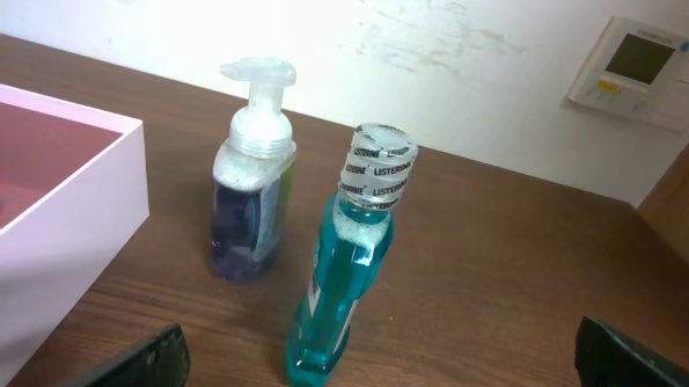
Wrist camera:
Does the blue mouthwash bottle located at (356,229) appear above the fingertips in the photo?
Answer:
Yes.
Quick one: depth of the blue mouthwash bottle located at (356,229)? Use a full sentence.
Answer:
Looking through the camera, the blue mouthwash bottle located at (356,229) is about 18.5 cm away.
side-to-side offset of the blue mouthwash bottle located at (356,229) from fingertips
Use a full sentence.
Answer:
Seen from the wrist camera, the blue mouthwash bottle located at (356,229) is offset from the fingertips by 0.6 cm to the left.
